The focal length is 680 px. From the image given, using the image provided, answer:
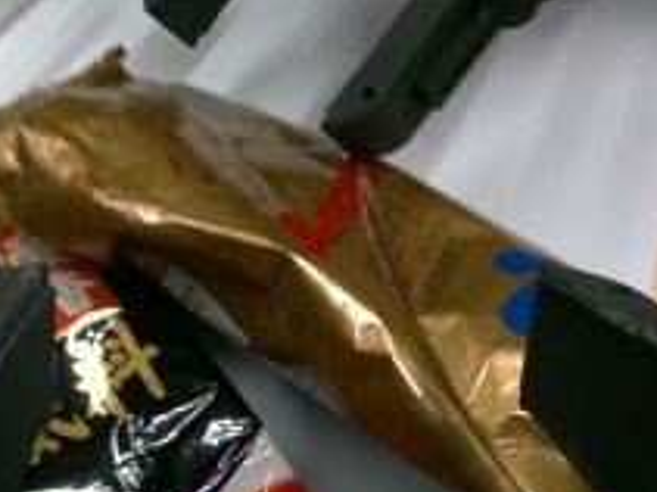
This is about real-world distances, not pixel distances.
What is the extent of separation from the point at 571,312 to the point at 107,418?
8.6 centimetres

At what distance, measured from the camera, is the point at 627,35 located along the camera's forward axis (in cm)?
27.2

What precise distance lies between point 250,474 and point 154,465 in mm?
18

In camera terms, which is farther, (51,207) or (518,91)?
(518,91)

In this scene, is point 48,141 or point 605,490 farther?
point 48,141

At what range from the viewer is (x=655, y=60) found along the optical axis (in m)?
0.265

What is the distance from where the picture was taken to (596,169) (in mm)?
229

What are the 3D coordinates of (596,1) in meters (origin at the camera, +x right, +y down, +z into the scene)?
(0.102, -0.095, 0.281)

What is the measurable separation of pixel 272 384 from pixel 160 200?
0.213 ft

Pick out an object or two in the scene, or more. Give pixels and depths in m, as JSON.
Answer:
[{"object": "gold packet", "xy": [319, 263], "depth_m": 0.120}]

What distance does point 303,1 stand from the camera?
0.256 metres

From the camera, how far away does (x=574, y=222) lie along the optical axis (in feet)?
0.705

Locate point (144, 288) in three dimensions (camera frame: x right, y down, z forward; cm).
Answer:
(-4.0, 0.9, 14.1)

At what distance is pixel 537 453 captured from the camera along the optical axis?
0.116 m

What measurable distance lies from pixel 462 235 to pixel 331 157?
34 millimetres

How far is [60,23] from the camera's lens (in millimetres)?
230

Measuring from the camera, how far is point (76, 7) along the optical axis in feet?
0.772

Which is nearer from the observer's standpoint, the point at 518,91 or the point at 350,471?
the point at 350,471
